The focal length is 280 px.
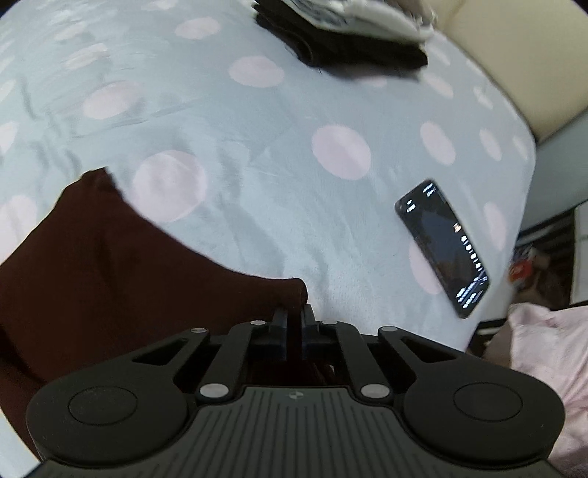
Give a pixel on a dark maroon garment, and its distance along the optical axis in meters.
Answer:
[92, 265], 0.171 meters

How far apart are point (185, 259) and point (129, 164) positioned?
0.363 feet

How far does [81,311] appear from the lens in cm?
15.9

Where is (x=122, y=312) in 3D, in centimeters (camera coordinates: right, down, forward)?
(-12.8, 4.9, 17.1)

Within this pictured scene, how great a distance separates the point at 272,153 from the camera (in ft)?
0.829

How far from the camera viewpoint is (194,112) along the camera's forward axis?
0.805 feet

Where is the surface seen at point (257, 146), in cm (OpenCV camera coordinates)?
(-3.7, -9.6, 25.1)

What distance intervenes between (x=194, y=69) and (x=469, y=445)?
1.231 ft

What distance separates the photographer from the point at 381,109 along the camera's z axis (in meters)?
0.320

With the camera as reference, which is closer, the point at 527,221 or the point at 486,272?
the point at 486,272

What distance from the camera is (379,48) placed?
29.6 cm

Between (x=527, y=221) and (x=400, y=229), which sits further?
(x=527, y=221)

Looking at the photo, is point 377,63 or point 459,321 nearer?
point 459,321

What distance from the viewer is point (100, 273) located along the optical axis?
172 mm

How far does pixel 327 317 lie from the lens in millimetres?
221

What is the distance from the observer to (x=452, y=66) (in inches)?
18.44

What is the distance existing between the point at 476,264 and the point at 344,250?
17.9 cm

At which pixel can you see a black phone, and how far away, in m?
(445, 246), 0.271 m

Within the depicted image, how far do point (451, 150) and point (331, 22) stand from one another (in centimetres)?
24.5
